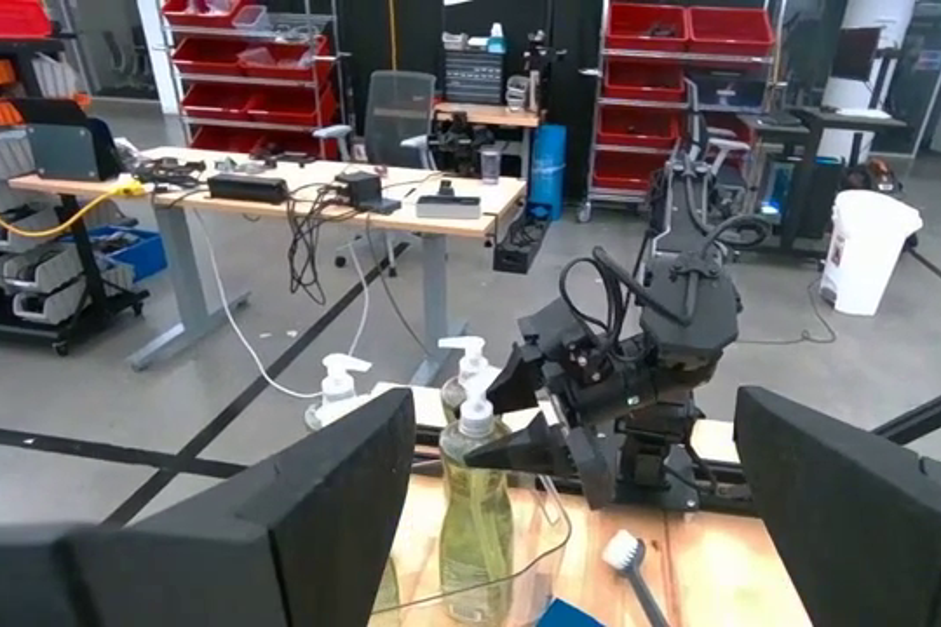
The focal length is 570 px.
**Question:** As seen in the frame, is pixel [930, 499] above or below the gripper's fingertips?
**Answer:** Below

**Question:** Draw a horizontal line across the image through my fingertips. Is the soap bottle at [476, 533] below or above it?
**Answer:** Below

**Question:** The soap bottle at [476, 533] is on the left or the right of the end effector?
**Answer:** Left

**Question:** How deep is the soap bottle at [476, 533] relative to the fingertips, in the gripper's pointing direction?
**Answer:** 295 millimetres

